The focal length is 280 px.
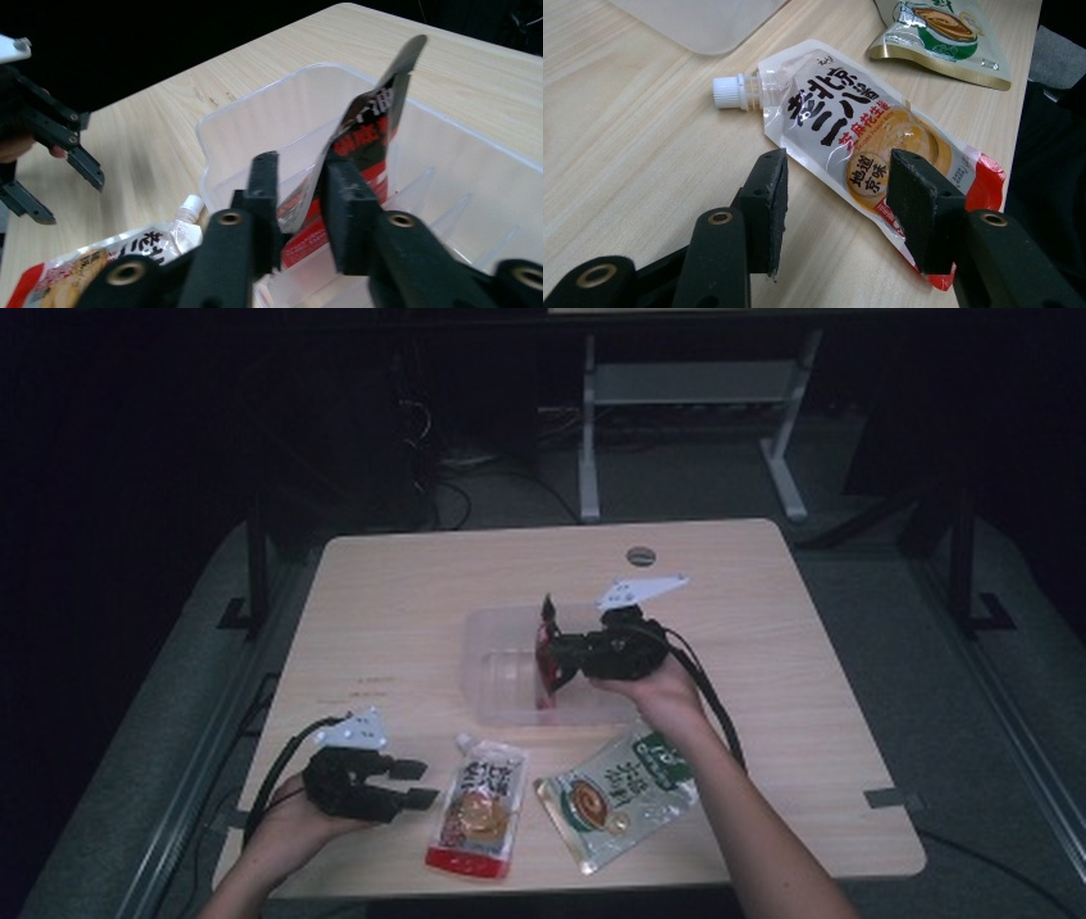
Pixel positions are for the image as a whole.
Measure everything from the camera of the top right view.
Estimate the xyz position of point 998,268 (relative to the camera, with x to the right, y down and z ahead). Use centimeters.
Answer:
(3.5, 2.2, 5.3)

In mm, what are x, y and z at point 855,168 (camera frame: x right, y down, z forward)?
(22, 8, 149)

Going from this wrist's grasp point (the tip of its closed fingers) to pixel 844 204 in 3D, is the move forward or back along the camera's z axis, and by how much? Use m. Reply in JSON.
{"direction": "forward", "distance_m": 0.042}

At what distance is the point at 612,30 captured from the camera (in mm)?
176

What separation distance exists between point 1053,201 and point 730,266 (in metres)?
0.298

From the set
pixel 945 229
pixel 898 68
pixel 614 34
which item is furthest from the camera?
pixel 898 68

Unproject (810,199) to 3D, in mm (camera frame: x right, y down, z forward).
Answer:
(-3, 25, 153)

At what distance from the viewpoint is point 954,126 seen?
197 millimetres

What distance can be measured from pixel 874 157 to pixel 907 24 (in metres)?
0.115

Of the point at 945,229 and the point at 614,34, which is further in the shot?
the point at 614,34

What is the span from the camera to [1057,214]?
23.6cm

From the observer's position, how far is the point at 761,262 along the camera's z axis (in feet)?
0.243

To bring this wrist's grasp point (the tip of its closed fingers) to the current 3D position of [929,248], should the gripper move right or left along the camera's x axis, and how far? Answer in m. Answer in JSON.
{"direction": "right", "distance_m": 0.021}

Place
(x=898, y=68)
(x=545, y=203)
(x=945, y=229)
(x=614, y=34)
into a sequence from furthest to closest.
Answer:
(x=898, y=68) → (x=614, y=34) → (x=545, y=203) → (x=945, y=229)

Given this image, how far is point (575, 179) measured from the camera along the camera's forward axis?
134 mm

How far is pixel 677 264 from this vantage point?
6.5 cm

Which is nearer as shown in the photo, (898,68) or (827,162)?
(827,162)

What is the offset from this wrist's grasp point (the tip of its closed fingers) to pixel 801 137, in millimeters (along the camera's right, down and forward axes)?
(-17, -16, 42)

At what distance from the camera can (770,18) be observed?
20.8cm

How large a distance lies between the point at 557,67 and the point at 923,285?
235mm

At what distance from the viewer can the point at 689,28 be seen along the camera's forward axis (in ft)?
0.586

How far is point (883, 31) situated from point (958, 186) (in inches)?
5.59

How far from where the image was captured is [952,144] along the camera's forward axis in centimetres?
17.5

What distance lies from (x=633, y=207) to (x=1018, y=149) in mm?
342

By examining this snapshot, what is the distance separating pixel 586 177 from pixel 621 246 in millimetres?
40

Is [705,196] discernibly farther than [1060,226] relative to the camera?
No

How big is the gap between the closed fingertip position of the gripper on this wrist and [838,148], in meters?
0.040
